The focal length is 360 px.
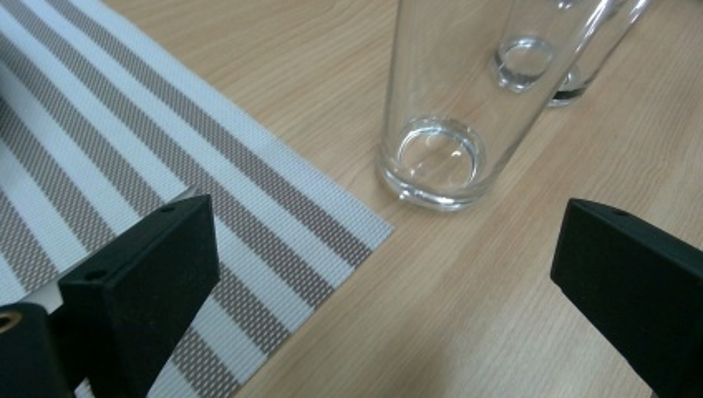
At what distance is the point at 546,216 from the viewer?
165 mm

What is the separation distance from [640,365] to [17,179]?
0.748ft

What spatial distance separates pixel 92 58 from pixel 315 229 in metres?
0.178

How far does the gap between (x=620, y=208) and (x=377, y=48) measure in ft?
0.536

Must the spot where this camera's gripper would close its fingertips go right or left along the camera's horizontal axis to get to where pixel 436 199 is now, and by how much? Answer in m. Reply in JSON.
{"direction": "right", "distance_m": 0.027}

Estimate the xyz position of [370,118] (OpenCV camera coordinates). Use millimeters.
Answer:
(10, -44, 195)

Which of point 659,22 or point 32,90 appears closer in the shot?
point 32,90

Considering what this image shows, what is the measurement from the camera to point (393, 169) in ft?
0.507

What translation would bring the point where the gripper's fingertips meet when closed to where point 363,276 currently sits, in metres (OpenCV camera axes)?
(-0.005, 0.023, 0.031)

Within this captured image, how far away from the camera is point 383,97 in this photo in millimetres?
206

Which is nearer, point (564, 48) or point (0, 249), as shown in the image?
point (564, 48)

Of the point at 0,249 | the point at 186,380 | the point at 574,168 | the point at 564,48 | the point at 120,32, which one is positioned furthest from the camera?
the point at 120,32

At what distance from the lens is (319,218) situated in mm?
158

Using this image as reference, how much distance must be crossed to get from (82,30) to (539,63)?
0.265 meters

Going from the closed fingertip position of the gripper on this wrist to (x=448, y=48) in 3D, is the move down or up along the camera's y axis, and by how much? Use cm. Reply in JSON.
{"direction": "up", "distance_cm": 5.1}

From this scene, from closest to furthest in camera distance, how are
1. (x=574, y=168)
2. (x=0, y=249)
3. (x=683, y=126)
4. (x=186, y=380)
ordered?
(x=186, y=380) < (x=0, y=249) < (x=574, y=168) < (x=683, y=126)

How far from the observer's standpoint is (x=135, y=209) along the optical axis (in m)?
0.155

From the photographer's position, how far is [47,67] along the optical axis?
20.4 cm

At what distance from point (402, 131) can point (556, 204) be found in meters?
0.088

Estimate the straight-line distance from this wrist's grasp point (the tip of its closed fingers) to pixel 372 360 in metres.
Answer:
0.051

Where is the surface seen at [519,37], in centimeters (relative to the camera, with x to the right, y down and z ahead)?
(4.4, -4.3, 9.4)

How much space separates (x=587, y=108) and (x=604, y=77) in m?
0.038

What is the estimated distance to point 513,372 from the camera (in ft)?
0.416

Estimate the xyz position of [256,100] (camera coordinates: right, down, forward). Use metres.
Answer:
(-0.053, -0.055, 0.199)

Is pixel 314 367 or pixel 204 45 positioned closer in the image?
pixel 314 367

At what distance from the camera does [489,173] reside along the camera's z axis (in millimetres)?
145

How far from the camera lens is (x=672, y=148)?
19.4 centimetres
